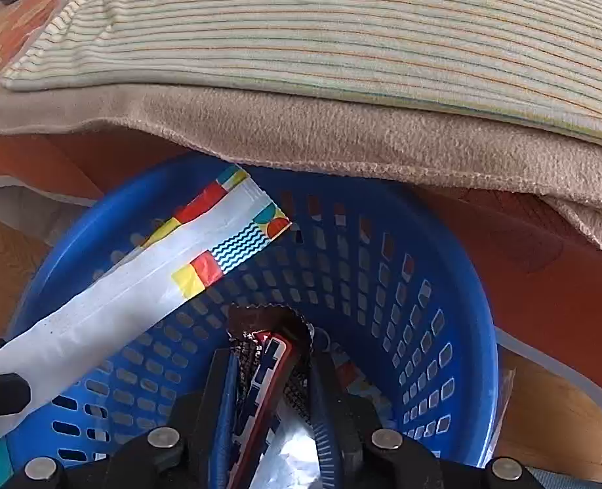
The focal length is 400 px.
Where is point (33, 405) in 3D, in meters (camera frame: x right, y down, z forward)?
(-0.113, 0.069, 0.135)

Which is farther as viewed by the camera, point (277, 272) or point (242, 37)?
point (277, 272)

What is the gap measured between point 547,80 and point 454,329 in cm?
11.9

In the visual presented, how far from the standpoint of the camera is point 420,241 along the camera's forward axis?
192mm

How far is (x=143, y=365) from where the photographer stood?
0.984ft

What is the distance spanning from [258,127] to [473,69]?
0.310ft

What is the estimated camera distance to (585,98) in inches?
5.26

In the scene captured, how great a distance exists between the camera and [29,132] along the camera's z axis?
0.211m

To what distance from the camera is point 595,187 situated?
117 mm

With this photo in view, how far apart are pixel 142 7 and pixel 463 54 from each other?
215mm

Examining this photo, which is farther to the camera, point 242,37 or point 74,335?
point 242,37

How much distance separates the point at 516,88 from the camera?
0.139m

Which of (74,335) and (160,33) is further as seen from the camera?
(160,33)

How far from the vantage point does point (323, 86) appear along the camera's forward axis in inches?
5.99

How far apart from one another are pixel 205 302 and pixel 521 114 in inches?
11.23

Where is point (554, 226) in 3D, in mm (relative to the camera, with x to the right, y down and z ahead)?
(94, -7, 127)

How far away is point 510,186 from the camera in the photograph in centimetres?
12.1

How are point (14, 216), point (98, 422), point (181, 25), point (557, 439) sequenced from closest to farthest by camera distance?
1. point (181, 25)
2. point (98, 422)
3. point (557, 439)
4. point (14, 216)

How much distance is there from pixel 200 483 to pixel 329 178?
17.3cm

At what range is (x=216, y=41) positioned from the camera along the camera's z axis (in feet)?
0.617

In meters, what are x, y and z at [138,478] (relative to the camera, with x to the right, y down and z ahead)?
(-0.030, 0.044, 0.062)

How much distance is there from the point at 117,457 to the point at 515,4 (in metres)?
0.253

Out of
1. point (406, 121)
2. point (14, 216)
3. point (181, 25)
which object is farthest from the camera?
point (14, 216)
